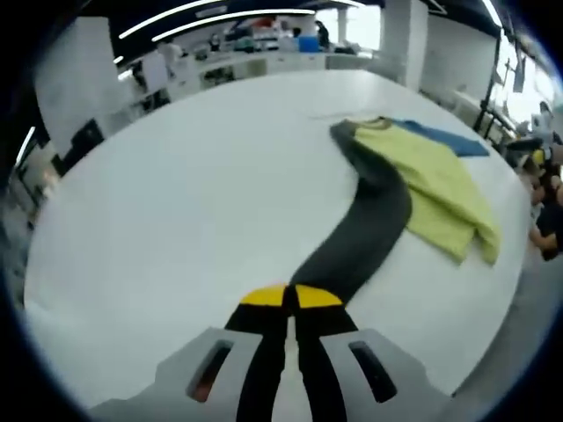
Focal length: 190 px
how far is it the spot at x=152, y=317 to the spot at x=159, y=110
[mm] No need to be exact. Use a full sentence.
distance from the spot at x=152, y=317 to the spot at x=159, y=110 is roughly 878 mm
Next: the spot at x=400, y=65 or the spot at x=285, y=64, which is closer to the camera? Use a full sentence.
Of the spot at x=400, y=65 and the spot at x=285, y=64, the shallower in depth is the spot at x=285, y=64.
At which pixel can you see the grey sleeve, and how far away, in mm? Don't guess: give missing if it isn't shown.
x=365, y=233, 190 mm
